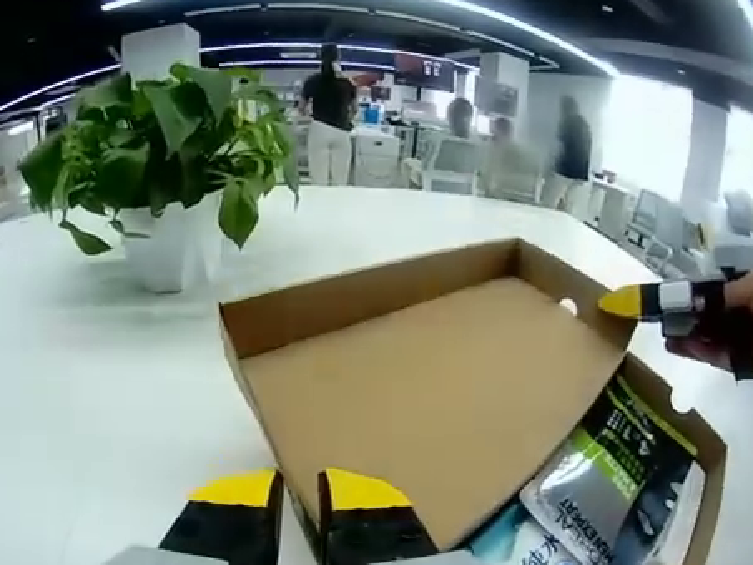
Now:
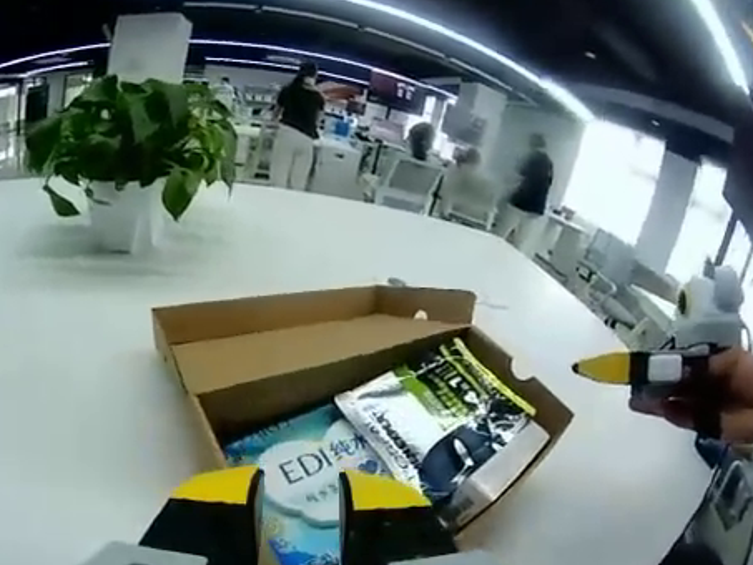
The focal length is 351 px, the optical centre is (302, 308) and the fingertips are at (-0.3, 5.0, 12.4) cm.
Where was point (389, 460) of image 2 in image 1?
[584, 559]
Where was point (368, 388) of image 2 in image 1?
[550, 471]
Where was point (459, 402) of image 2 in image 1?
[636, 460]
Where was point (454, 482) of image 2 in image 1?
[641, 562]
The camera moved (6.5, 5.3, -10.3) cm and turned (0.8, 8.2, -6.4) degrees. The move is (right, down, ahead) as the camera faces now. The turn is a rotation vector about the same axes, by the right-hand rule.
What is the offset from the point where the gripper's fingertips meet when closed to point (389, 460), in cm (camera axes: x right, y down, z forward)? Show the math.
Same point in image 1: (584, 559)
Lens distortion: too large to triangulate
Depth ≈ 23.4 cm
Right of the camera ≈ 6.4 cm
Down from the camera ≈ 11.1 cm
Offset = (right, down, depth) - fingertips = (6.4, 11.1, 23.4) - (-0.3, 5.0, 12.4) = (6.7, 6.1, 11.0) cm
If I closed now, would that point be between the fingertips? no
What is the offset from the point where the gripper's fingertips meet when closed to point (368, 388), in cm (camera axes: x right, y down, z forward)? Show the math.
Same point in image 1: (550, 471)
Lens distortion: too large to triangulate
Depth ≈ 28.4 cm
Right of the camera ≈ 5.5 cm
Down from the camera ≈ 6.6 cm
Offset = (right, down, depth) - fingertips = (5.5, 6.6, 28.4) - (-0.3, 5.0, 12.4) = (5.8, 1.6, 16.0) cm
If I closed now, would that point be between the fingertips? no
